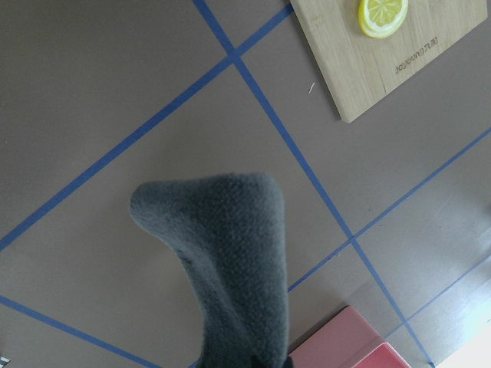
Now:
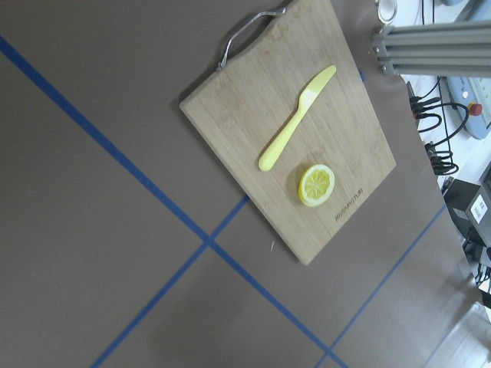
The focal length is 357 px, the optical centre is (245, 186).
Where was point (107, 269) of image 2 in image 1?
[106, 57]
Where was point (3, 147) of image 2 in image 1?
out of view
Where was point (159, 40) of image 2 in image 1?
out of view
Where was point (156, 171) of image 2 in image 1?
out of view
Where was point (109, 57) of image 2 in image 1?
out of view
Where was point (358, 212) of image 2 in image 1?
[424, 74]
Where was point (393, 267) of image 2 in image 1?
[447, 160]
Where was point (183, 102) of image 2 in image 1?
out of view
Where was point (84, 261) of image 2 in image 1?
[77, 38]
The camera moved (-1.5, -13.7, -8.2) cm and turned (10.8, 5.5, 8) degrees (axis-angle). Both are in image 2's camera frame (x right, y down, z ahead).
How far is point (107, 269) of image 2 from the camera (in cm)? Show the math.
Same point in image 1: (106, 57)
Lens distortion: small
With the camera's turn undone = (106, 57) rotated by (-10.8, -5.5, -8) degrees = (60, 147)
Parallax in y = 147 - 269 = -122 px
Pixels from centre = 147 - 186 = -39 px
Depth = (focal length * move down - pixels from centre * move ahead) / parallax = (357 * (-13.7) - (-39) * (-8.2)) / (-122) = (-4890.9 - 319.8) / (-122) = -5210.7 / (-122) = 42.7 cm
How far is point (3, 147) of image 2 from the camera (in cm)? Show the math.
Same point in image 1: out of view, so can't triangulate
Depth ≈ 34.1 cm
